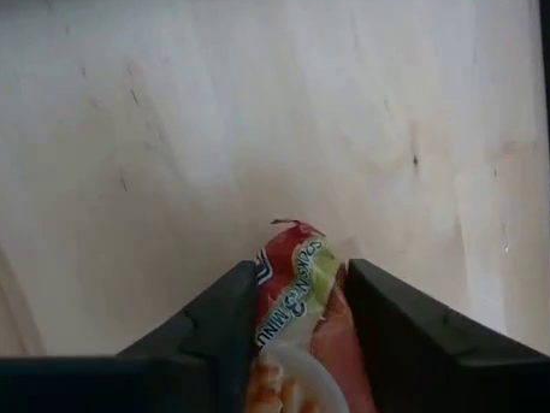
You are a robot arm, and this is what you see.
Report the depth value at the packet @ (294, 305).
Roughly 8.8 centimeters.
What's the depth of the point at (536, 258) in this frame?
About 17.0 centimeters.
I want to know how far the packet @ (294, 305) is from the point at (536, 258).
They're about 13.8 centimeters apart.
Is it the point at (539, 192) or the point at (126, 188) that's farther from the camera?
It's the point at (539, 192).
What's the z-distance of the point at (58, 275) from the camera?
The camera is 10.0 centimeters from the point at (58, 275).
Let me know whether the point at (407, 76) is farther from the camera than 7 centimeters. Write 1 for yes and 0 for no.
1
How far apart, point to point, are the point at (10, 254) and the point at (407, 76)?
Around 12.8 centimeters, point to point.
